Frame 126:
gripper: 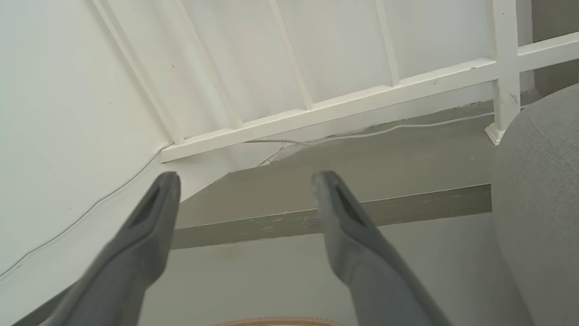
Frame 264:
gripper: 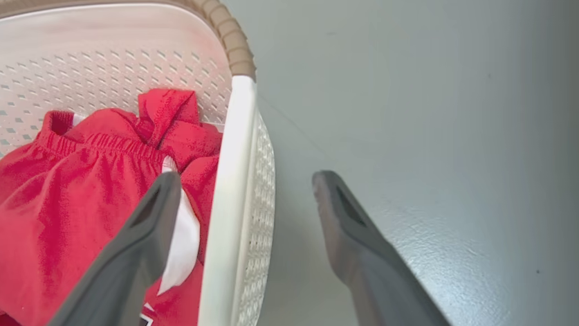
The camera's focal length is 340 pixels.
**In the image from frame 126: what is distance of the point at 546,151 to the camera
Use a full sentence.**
The camera depth at the point at 546,151 is 39.4 cm.

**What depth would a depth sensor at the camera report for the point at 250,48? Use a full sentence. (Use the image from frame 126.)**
By my estimate, the point at 250,48 is 99.9 cm from the camera.

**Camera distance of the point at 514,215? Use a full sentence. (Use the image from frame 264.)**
The point at 514,215 is at a depth of 23.8 cm.

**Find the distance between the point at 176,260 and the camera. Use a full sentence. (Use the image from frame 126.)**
The estimated depth of the point at 176,260 from the camera is 91.9 cm.

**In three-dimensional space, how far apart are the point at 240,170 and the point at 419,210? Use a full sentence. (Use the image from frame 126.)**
distance from the point at 240,170 to the point at 419,210 is roughly 54.8 cm

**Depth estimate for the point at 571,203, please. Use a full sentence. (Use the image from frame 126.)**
The distance between the lens and the point at 571,203 is 34.2 cm.

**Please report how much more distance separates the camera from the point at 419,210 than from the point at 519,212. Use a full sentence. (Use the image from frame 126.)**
The range offset of the point at 419,210 beyond the point at 519,212 is 32.8 cm.

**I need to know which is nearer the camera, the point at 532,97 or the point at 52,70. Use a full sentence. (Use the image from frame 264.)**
Of the point at 532,97 and the point at 52,70, the one in front from the camera's view is the point at 52,70.

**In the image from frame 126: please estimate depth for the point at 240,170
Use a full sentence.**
Relative to the camera, the point at 240,170 sits at a depth of 109.3 cm.

